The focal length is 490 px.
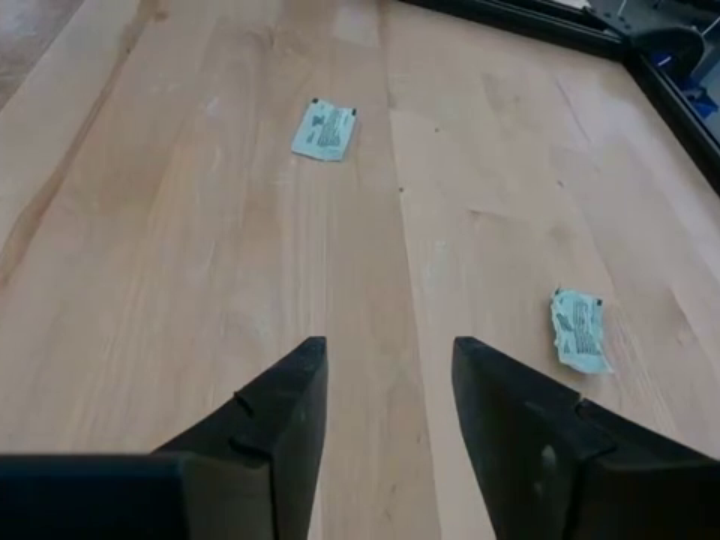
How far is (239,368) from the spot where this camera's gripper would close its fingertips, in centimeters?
11.9

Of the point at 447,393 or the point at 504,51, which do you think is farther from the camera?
the point at 504,51

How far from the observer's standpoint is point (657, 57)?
55.5cm

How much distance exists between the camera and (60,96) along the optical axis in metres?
0.281

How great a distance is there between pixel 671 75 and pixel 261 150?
0.515m

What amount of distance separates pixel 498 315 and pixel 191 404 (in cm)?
16.7

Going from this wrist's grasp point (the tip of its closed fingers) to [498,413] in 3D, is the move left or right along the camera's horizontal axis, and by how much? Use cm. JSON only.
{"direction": "right", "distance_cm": 1.7}

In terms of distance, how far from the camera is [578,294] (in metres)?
0.289

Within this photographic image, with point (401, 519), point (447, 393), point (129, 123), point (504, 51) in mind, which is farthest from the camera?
point (504, 51)

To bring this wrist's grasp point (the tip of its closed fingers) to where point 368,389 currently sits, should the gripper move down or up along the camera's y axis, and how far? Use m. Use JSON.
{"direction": "down", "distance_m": 0.035}

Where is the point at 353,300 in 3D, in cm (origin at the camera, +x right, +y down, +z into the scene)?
(-0.4, 1.6, 25.0)

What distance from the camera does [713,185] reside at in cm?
43.7

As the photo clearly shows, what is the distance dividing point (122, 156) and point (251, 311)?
121 millimetres

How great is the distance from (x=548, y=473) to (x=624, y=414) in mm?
222

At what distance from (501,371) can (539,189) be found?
11.87 inches

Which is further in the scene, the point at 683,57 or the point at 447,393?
the point at 683,57

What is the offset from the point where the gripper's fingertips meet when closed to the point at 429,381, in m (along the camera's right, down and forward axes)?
(0.027, 0.034, 0.124)

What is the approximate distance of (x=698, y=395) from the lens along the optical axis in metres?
0.277

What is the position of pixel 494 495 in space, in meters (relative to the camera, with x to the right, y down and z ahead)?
(0.023, 0.040, 0.086)

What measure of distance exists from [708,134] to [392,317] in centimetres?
40.8

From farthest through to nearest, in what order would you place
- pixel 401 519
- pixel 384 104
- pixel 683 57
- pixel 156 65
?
1. pixel 683 57
2. pixel 384 104
3. pixel 156 65
4. pixel 401 519

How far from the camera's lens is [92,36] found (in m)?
0.326

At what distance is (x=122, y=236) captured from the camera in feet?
0.769

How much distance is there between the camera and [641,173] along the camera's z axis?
1.372 feet

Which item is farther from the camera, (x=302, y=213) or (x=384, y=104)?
(x=384, y=104)

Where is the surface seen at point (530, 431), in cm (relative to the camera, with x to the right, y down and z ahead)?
(2.5, 2.4, 7.2)

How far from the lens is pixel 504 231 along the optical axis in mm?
319
